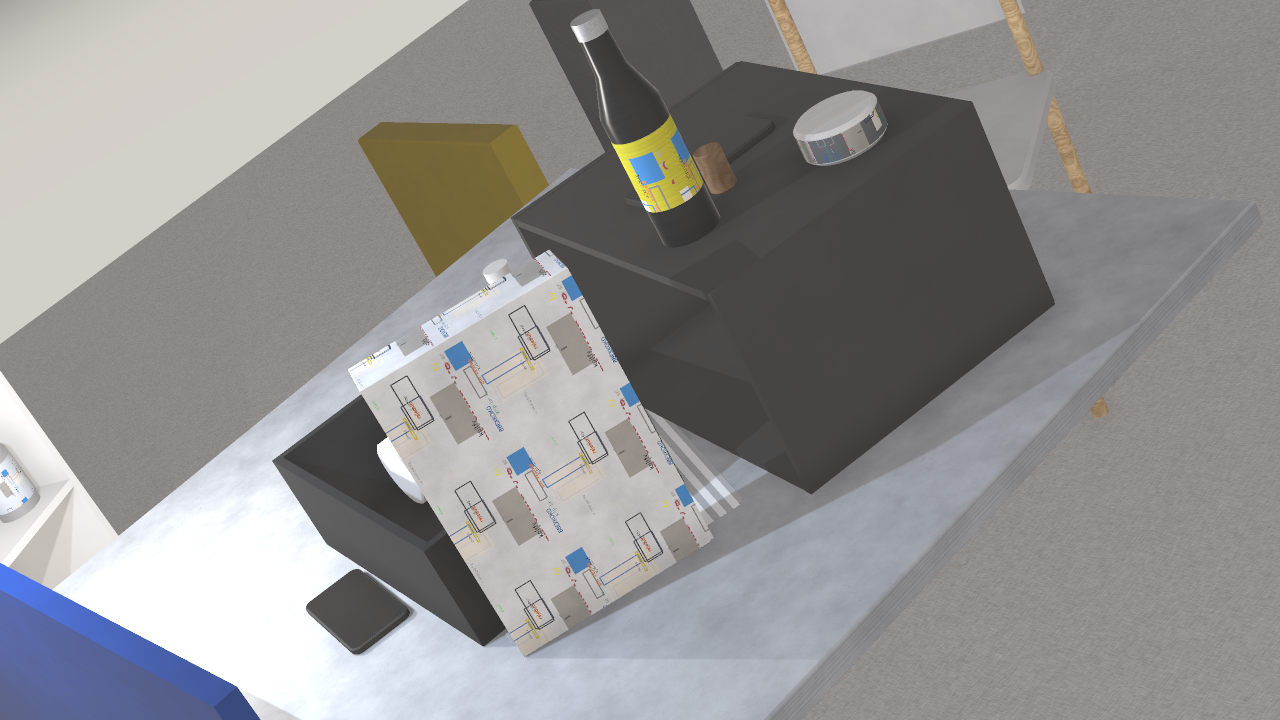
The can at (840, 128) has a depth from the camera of 1.82 m.
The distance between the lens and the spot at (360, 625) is 1.98 m.
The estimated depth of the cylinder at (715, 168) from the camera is 1.89 m.
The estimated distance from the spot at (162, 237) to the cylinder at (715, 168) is 4.84 m.
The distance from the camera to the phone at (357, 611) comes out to 2.01 m.
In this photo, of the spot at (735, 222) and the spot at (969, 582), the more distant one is the spot at (969, 582).
